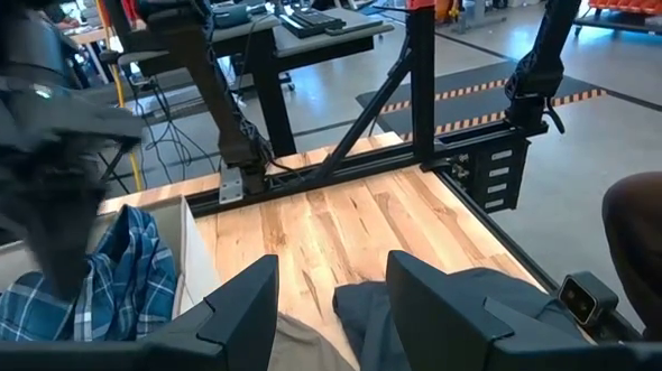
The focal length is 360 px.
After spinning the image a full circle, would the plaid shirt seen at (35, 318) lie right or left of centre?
left
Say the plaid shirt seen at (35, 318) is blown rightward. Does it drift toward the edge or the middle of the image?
the middle
